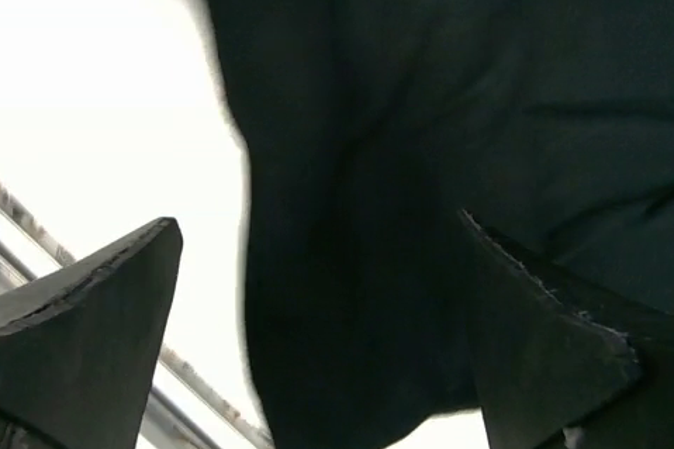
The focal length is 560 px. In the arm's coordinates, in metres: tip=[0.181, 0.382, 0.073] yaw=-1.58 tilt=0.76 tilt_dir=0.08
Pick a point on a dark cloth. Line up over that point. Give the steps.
Dark cloth: at (514, 27)
Going straight down, the gripper lands at: (330, 195)
Gap right in the picture ≈ 0.060 m
Gap up in the picture ≈ 0.056 m
Picture right, in the arm's axes = (cos(yaw), sin(yaw)) = (cos(-1.58), sin(-1.58)) = (-0.009, -1.000)
Picture up, in the arm's axes = (-sin(yaw), cos(yaw)) = (1.000, -0.009)
Move = gap right × picture right + gap up × picture up = 0.060 × (-0.009, -1.000) + 0.056 × (1.000, -0.009) = (0.055, -0.061) m
New position = tip + move = (0.181, 0.382) + (0.055, -0.061) = (0.236, 0.321) m
Length of the move = √(0.055² + (-0.061)²) = 0.082 m
Lined up to begin with (within 0.02 m)? 0.082 ≥ 0.02, so no
